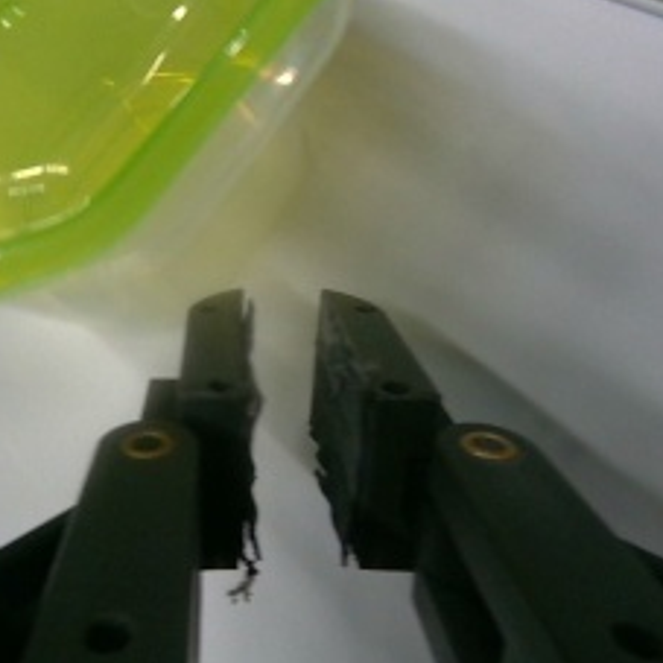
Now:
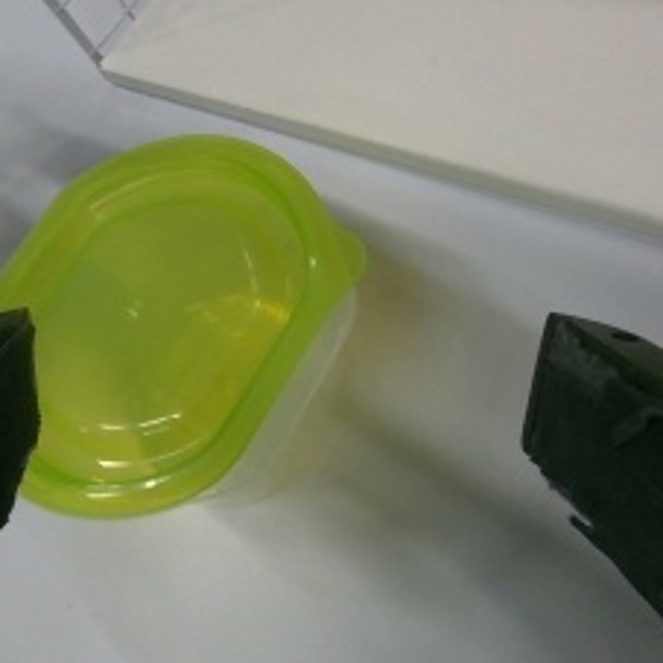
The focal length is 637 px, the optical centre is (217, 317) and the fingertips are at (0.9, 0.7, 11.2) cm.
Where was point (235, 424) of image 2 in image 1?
[130, 181]
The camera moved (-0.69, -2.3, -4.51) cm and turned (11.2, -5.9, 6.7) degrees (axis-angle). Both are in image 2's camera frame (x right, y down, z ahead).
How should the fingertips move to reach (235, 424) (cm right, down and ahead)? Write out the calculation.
Same point in image 1: (130, 181)
Lens distortion: small
Without the rotation = (130, 181) rotated by (-11.2, 5.9, -6.7) degrees = (190, 315)
Parallax in y = 315 - 424 = -109 px
Pixels from centre = 315 - 317 = -2 px
Depth = (focal length × move down - pixels from centre × move ahead) / parallax = (637 × (-2.3) - (-2) × (-4.51)) / (-109) = (-1465.1 - 9.02) / (-109) = -1474.12 / (-109) = 13.5 cm
Right of the camera = (x - centre x) × depth / focal length = (235 - 217) × 13.5 / 637 = 0.4 cm
Down from the camera = (y - centre y) × depth / focal length = (424 - 317) × 13.5 / 637 = 2.3 cm
Offset = (right, down, depth) - fingertips = (0.4, 2.3, 13.5) - (0.9, 0.7, 11.2) = (-0.5, 1.6, 2.3) cm
If I closed now, would that point be between the fingertips? no
